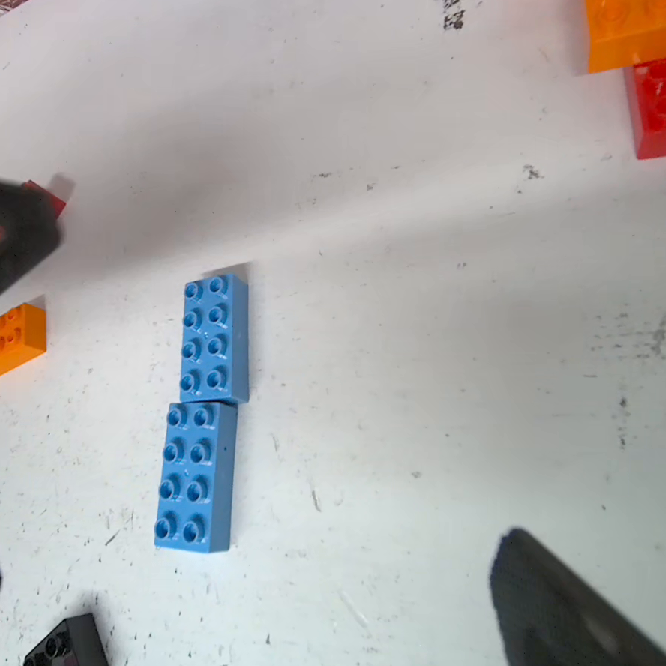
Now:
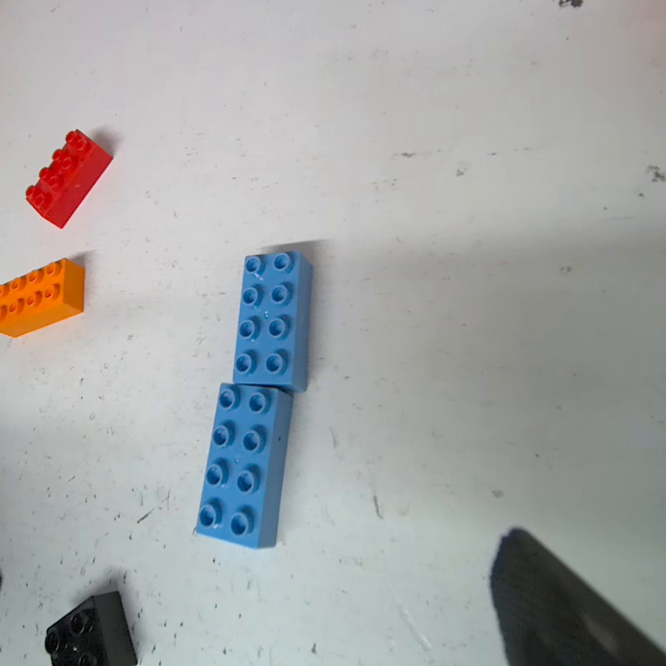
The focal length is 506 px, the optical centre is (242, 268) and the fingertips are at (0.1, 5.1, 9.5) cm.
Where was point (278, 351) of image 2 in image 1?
[217, 368]
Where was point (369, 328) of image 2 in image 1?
[300, 337]
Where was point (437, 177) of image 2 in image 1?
[350, 193]
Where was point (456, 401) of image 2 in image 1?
[377, 395]
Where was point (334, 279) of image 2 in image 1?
[267, 296]
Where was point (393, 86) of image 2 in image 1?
[309, 113]
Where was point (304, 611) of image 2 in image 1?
[258, 606]
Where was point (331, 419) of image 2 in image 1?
[272, 425]
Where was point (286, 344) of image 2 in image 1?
[224, 361]
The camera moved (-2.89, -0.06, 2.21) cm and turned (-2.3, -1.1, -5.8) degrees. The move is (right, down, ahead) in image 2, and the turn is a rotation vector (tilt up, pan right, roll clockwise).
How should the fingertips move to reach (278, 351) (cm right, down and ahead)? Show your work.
Same point in image 1: (217, 368)
Lens distortion: small
Without the rotation = (217, 368) rotated by (2.3, 1.1, 5.8) degrees = (218, 344)
Shift in x = 218 - 278 = -60 px
Pixels from centre = 218 - 242 = -24 px
Depth = (focal length · move right - pixels from centre · move ahead) / shift = (506 · (-2.89) - (-24) · 2.21) / (-60) = (-1462.34 - (-53.04)) / (-60) = -1409.3 / (-60) = 23.5 cm
Right of the camera ≈ 1.7 cm
Down from the camera ≈ 3.6 cm
From the fingertips = (right, down, depth) - fingertips = (1.7, 3.6, 23.5) - (0.1, 5.1, 9.5) = (1.6, -1.5, 14.0) cm
Would the fingertips close on that exact spot? no
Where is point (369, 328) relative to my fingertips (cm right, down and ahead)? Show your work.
Same point in image 1: (300, 337)
Lens distortion: small
Without the rotation = (300, 337) rotated by (2.3, 1.1, 5.8) degrees = (303, 323)
Shift in x = 303 - 369 = -66 px
Pixels from centre = 303 - 242 = 61 px
Depth = (focal length · move right - pixels from centre · move ahead) / shift = (506 · (-2.89) - 61 · 2.21) / (-66) = (-1462.34 - 134.81) / (-66) = -1597.15 / (-66) = 24.2 cm
Right of the camera ≈ 6.1 cm
Down from the camera ≈ 2.7 cm
From the fingertips = (right, down, depth) - fingertips = (6.1, 2.7, 24.2) - (0.1, 5.1, 9.5) = (6.0, -2.4, 14.7) cm
Would the fingertips close on that exact spot? no
